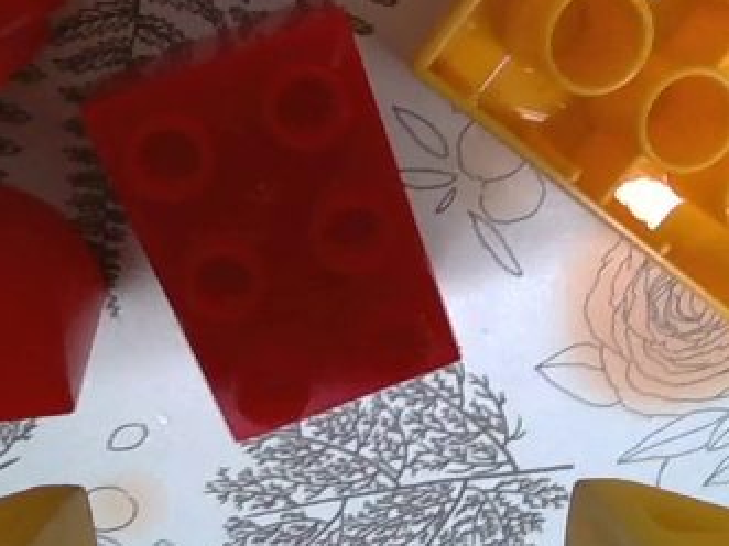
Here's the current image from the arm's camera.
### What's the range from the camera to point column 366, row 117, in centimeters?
It's roughly 9.8 cm from the lens.

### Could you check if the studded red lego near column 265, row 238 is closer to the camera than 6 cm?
no

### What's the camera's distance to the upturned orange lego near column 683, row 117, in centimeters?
The camera is 10.5 cm from the upturned orange lego near column 683, row 117.

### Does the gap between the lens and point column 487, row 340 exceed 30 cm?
no

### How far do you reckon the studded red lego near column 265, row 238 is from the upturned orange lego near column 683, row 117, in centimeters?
Looks like 5.3 cm.

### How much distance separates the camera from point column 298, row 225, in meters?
Its depth is about 0.101 m.

